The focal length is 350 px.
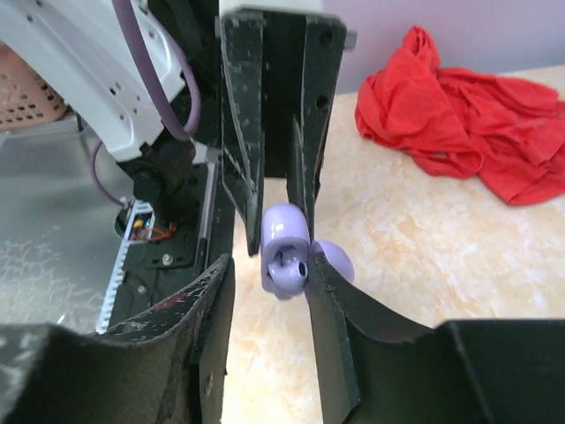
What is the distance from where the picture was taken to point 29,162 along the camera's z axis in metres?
0.660

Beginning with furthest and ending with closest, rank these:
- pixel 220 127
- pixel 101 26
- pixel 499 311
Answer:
pixel 499 311, pixel 101 26, pixel 220 127

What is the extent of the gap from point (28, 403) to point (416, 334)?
6.0 cm

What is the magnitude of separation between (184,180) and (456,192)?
1.267ft

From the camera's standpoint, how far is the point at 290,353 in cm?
38.6

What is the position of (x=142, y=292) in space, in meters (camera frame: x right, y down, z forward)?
(-0.182, 0.102, 0.450)

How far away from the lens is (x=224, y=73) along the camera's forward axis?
0.177 meters

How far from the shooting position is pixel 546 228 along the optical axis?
1.432ft

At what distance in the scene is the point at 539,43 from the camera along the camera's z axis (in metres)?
0.649

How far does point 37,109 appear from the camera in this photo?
707 millimetres

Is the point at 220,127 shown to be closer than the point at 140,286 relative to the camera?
Yes

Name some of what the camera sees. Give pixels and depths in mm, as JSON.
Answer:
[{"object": "lavender earbud", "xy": [297, 270], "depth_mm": 144}, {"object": "case", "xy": [285, 231], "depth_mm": 144}]

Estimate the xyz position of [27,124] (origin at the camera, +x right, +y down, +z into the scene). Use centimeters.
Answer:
(-54.4, -19.4, 73.0)

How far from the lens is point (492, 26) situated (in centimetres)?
62.0

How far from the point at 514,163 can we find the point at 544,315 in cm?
21.7

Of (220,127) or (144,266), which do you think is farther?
(144,266)

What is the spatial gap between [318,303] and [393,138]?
48.4cm

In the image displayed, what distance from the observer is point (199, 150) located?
0.585 m
